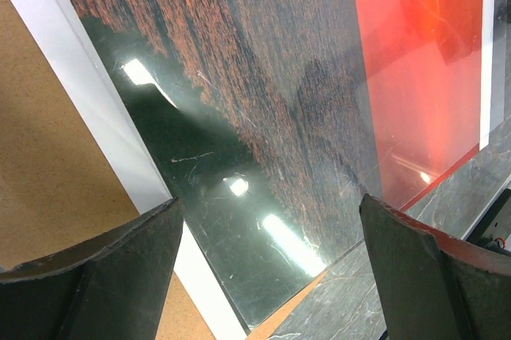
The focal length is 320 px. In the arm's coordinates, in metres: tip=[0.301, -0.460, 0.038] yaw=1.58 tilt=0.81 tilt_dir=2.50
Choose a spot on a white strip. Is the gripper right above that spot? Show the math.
White strip: pixel (44, 6)
Where the gripper would land: (245, 189)
Gap right in the image: about -0.075 m
Gap up in the image: about 0.081 m
Image right, in the arm's axes = (cos(yaw), sin(yaw)) = (cos(1.58), sin(1.58)) = (-0.009, 1.000)
Image up, in the arm's axes = (-sin(yaw), cos(yaw)) = (-1.000, -0.009)
Move = gap right * image right + gap up * image up = -0.075 * (-0.009, 1.000) + 0.081 * (-1.000, -0.009) = (-0.080, -0.076) m
Target = tip + move = (0.301, -0.460) + (-0.080, -0.076) = (0.221, -0.536) m
Distance to move = sqrt((-0.080)^2 + (-0.076)^2) = 0.110 m
Lined up (within 0.02 m)? 0.110 >= 0.02, so no
